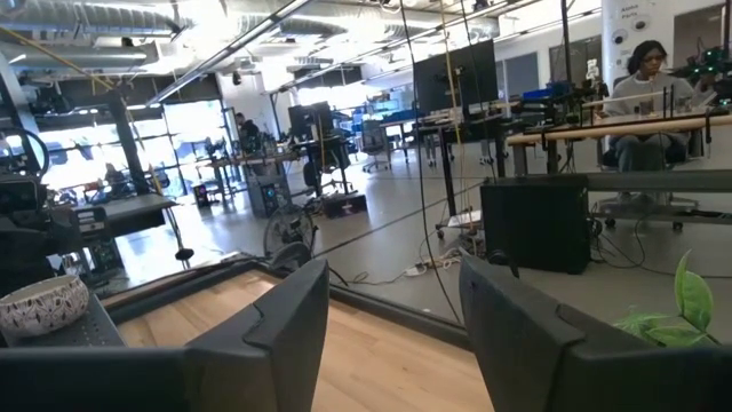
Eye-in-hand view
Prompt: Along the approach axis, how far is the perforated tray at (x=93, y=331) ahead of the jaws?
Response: Approximately 15.3 cm.

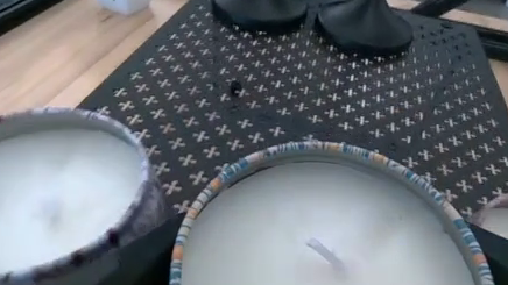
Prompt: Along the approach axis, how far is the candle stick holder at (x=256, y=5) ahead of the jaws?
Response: Approximately 17.5 cm.

